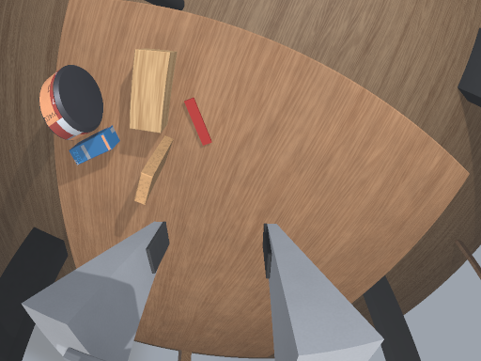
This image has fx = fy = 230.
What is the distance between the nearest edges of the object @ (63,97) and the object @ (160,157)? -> 79 mm.
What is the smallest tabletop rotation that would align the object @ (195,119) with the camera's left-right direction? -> 72°.
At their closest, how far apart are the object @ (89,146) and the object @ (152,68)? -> 41 mm.
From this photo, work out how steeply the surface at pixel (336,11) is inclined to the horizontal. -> 0°.
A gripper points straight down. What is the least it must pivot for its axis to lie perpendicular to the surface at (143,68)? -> 0°.
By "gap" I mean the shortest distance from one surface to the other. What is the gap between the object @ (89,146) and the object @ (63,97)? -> 12 mm.
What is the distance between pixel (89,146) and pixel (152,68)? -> 136 mm.
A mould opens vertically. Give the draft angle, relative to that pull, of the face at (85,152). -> 90°.
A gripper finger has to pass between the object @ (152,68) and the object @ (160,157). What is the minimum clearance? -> 16 mm.
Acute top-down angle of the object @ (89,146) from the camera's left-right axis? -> 17°.
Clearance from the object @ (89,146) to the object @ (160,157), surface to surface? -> 58 mm.
